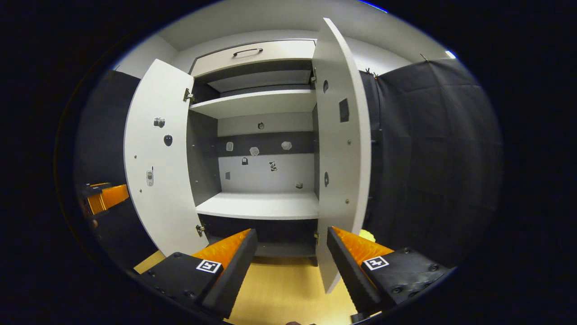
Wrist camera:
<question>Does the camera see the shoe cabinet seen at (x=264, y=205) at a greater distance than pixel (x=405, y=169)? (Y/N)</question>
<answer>N</answer>
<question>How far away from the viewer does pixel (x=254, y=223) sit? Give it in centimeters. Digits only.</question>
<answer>74.4</answer>
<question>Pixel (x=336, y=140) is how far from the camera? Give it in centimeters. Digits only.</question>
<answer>24.9</answer>
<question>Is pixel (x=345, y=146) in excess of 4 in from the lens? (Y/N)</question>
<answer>Y</answer>
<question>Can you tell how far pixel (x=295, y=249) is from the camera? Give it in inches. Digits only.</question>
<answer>20.8</answer>
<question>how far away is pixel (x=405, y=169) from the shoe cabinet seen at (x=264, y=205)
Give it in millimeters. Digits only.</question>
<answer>920</answer>
